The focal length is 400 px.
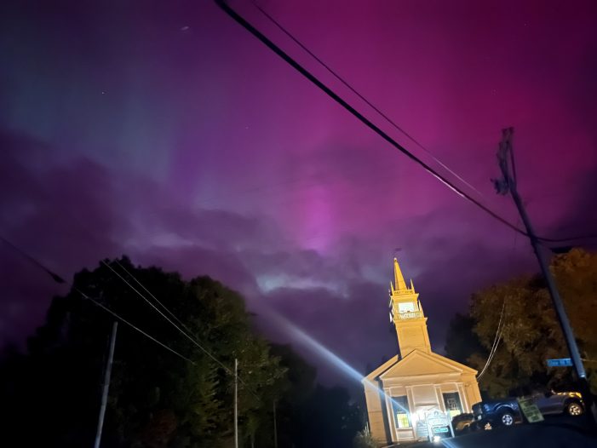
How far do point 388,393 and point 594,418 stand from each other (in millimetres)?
32382

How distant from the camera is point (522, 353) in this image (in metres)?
36.6

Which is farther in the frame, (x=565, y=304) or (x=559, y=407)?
(x=565, y=304)

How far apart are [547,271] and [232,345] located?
26.5 metres

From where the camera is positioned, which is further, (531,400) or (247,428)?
(247,428)

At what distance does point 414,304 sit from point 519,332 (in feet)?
52.3

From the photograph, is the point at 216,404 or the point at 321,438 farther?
the point at 321,438

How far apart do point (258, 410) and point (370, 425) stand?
12.2m

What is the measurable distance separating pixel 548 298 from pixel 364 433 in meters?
23.0

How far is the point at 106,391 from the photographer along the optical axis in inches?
617

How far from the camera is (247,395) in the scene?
123ft

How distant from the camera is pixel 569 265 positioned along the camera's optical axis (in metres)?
32.1

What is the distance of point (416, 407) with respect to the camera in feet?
137

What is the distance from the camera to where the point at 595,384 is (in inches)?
1211

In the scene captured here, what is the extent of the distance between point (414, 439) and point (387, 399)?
4.47 m

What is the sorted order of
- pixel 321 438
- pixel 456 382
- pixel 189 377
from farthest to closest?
pixel 321 438, pixel 456 382, pixel 189 377

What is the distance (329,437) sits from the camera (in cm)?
6450

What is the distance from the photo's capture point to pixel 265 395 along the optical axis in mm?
43844

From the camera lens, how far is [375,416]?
143 ft

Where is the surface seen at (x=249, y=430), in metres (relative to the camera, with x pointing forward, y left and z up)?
(37.69, 4.54, -19.33)

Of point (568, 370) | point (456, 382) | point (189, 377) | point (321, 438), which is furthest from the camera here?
point (321, 438)

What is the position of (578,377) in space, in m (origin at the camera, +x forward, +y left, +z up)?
(13.25, -9.22, -5.06)

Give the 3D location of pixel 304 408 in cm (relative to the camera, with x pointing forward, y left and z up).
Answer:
(6259, -93, -2867)
